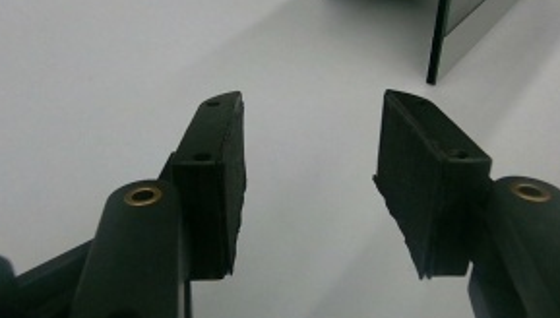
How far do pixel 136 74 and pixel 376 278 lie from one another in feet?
0.498

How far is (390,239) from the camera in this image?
172mm

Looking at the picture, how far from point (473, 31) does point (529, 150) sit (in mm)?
76

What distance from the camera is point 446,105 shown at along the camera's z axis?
8.48 inches

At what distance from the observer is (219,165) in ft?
0.263

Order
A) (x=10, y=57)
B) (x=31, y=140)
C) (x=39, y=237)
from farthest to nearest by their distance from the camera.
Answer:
(x=10, y=57), (x=31, y=140), (x=39, y=237)

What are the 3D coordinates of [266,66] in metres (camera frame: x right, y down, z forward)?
(-0.007, -0.049, 0.224)

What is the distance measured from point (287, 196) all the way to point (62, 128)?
0.108m

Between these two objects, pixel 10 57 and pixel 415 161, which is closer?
pixel 415 161

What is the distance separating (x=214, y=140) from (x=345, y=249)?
98 millimetres

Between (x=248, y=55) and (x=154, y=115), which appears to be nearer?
(x=154, y=115)

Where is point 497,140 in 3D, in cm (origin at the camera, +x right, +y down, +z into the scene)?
(10.7, -0.9, 20.4)

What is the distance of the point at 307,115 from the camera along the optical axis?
0.676ft

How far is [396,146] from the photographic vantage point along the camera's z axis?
0.101m

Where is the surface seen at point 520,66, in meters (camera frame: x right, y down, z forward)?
(0.138, -0.053, 0.236)

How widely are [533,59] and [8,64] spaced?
0.947ft

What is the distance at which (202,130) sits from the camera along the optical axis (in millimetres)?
92

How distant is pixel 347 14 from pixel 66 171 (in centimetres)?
17.8

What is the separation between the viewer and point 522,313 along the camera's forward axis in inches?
2.51

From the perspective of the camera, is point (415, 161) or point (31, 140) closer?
point (415, 161)

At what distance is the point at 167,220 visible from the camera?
0.071m

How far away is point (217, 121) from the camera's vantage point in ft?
0.314

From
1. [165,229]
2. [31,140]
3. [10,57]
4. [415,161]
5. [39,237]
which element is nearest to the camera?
[165,229]
